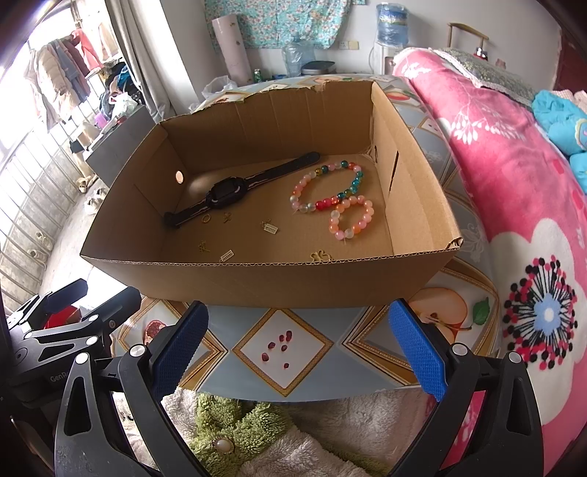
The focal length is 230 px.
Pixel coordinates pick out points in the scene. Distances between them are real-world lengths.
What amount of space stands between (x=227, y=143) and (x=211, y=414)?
0.33 m

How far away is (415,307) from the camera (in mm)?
180

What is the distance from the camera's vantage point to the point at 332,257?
0.22 meters

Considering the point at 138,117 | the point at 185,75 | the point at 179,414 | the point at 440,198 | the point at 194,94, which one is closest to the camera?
the point at 440,198

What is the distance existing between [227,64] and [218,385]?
2147 millimetres

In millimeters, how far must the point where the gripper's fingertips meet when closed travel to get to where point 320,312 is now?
77

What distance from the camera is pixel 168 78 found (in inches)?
47.92

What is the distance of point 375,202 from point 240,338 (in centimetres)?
20.5

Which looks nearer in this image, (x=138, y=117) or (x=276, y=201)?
(x=276, y=201)

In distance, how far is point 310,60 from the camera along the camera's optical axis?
4.694 feet

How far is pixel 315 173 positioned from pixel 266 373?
233mm

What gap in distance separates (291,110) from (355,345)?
0.27 metres

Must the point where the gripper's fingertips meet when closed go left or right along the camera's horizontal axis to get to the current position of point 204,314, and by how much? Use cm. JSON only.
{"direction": "left", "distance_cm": 4.8}

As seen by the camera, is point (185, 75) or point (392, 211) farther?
point (185, 75)

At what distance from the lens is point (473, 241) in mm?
192

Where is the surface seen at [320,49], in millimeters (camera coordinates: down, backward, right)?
(-1641, -1407, 179)

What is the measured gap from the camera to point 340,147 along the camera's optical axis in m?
0.29

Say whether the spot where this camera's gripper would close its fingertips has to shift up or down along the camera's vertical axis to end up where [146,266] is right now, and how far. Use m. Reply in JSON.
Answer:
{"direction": "up", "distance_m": 0.020}

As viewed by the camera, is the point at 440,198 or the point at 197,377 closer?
the point at 440,198

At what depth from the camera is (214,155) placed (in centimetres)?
30.2

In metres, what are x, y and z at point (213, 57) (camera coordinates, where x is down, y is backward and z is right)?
(-1.638, -1.402, -0.768)

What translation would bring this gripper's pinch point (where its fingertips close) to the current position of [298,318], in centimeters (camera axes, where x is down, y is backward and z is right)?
(3.4, -6.9, -0.2)

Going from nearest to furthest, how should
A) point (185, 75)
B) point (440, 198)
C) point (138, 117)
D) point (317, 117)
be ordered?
1. point (440, 198)
2. point (317, 117)
3. point (138, 117)
4. point (185, 75)

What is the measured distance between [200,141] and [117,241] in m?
0.18

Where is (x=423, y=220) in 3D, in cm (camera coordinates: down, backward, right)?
(-1.4, -13.4, 8.2)

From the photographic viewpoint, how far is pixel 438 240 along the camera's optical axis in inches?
4.42

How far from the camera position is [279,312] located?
20.4cm
